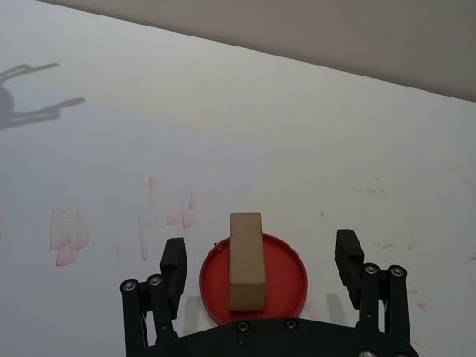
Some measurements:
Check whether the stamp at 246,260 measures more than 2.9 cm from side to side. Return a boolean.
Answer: false
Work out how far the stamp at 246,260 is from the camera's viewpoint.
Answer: The stamp at 246,260 is at a depth of 18.5 cm.
